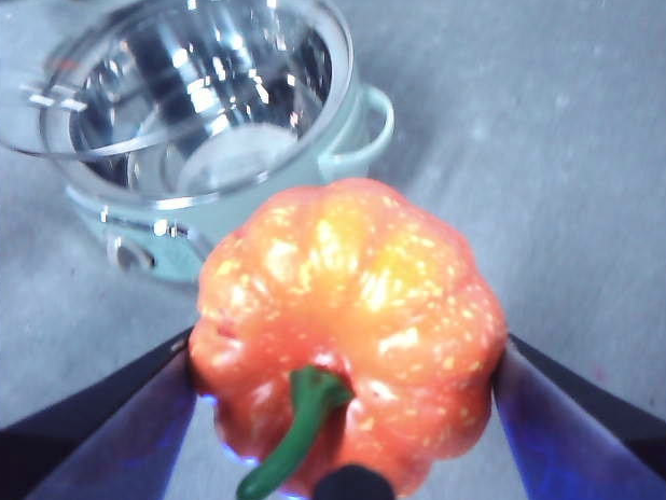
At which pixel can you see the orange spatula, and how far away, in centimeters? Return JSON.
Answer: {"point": null, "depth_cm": null}
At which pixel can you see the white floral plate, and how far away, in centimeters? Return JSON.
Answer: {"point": null, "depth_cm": null}
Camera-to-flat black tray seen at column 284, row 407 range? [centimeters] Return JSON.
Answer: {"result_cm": null}
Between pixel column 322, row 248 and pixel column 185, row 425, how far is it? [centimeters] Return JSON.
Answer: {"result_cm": 5.2}
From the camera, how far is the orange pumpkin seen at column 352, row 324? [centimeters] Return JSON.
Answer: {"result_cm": 9.9}
